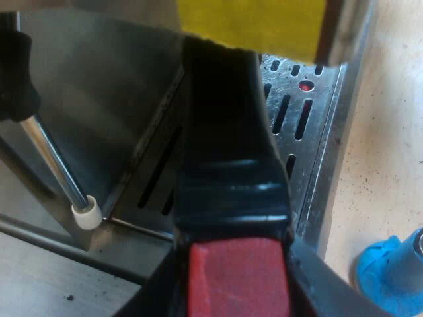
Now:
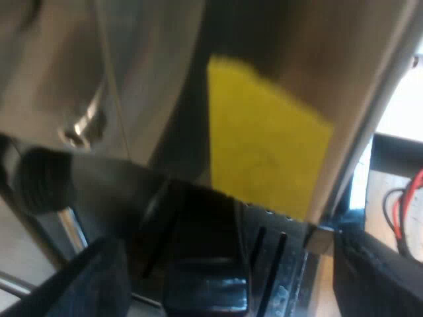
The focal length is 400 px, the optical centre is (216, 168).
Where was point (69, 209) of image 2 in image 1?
[33, 119]
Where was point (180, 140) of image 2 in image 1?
out of view
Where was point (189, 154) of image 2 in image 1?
out of view
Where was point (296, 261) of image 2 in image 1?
[307, 183]
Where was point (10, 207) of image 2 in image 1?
out of view
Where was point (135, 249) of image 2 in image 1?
[131, 180]
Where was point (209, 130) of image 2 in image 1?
out of view
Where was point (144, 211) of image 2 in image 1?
[138, 140]
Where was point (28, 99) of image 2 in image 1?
out of view
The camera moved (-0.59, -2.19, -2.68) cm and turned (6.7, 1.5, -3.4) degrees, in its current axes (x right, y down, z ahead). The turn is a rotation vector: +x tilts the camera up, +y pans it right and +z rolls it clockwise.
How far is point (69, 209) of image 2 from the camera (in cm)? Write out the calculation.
In image 1: (33, 119)
Lens distortion: small
Corrected for the turn = (33, 119) rotated by (-6.7, -1.5, 3.4) degrees = (24, 155)
Shift in y = 155 − 209 = -54 px
Pixels from centre = 155 − 168 = -13 px
Depth = (focal length × move down − pixels from centre × move ahead) ÷ shift = (400 × (-2.19) − (-13) × (-2.68)) ÷ (-54) = (-876 − 34.84) ÷ (-54) = -910.84 ÷ (-54) = 16.9 cm
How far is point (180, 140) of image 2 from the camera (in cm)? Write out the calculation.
In image 1: out of view, so can't triangulate
Depth by eye ≈ 9.6 cm
